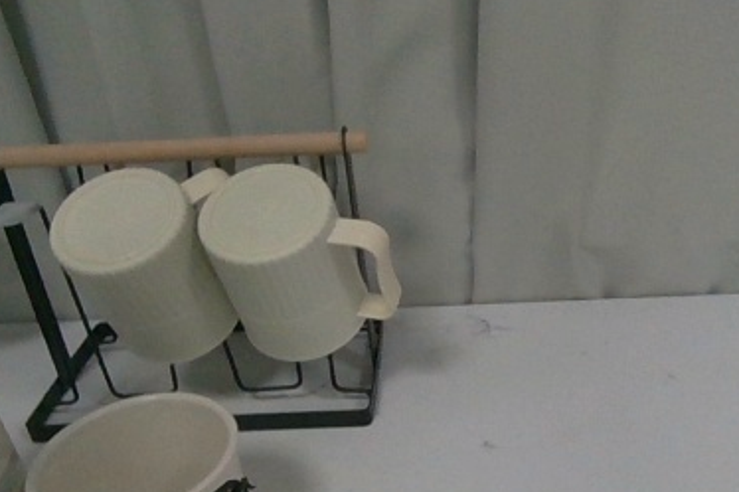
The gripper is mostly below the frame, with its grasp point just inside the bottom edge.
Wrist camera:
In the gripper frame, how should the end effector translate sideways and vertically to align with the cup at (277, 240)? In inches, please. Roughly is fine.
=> 5 in left, 4 in down
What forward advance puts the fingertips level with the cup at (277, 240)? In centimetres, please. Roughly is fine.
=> roughly 30 cm
